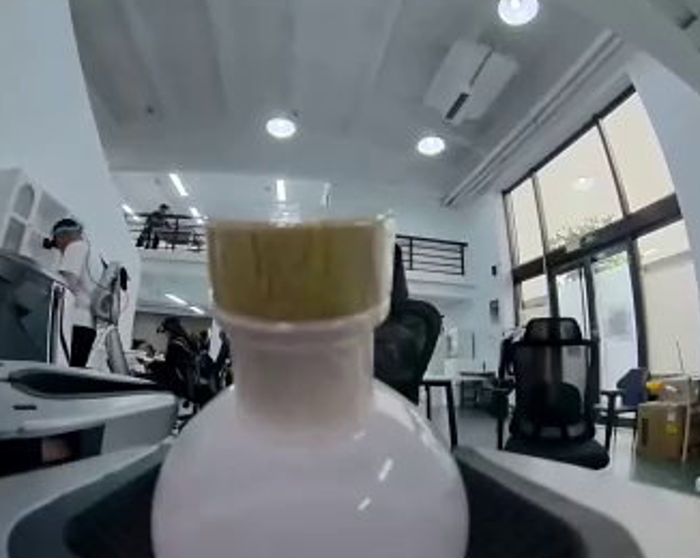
viewer distance to the bottle at pixel [308, 516]:
6 cm
the surface at [486, 241] depth value:
606 cm
the surface at [20, 247]-the surface at [325, 486] closer to camera:
the surface at [325, 486]
the surface at [312, 91] or the surface at [409, 159] in front:
the surface at [312, 91]
viewer distance to the surface at [432, 481]:
7 cm
range to the surface at [153, 297]:
554 cm
